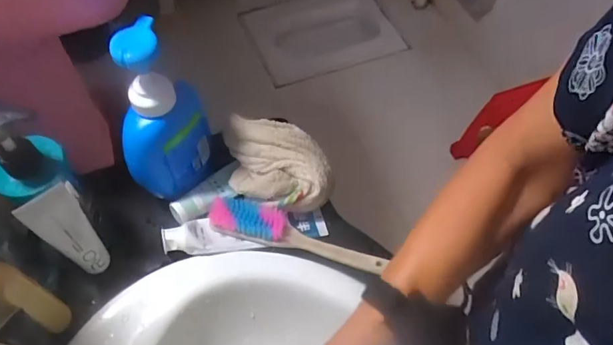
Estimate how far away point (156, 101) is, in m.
0.490
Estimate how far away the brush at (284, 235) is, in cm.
56.6
